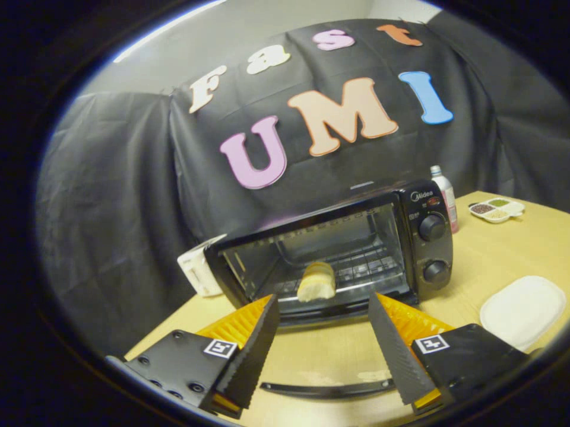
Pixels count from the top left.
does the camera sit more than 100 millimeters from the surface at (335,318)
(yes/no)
Yes
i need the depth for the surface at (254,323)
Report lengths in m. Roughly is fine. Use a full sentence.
The camera sees the surface at (254,323) at a depth of 0.10 meters.
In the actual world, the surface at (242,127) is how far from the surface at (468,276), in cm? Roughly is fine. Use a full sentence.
The actual distance between the surface at (242,127) and the surface at (468,276) is close to 93 centimeters.
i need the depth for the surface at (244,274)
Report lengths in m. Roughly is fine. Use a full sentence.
From the lens, the surface at (244,274) is about 0.30 meters away.
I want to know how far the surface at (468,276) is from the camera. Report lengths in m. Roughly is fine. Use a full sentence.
Relative to the camera, the surface at (468,276) sits at a depth of 0.20 meters.
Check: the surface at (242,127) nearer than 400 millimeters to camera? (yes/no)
No
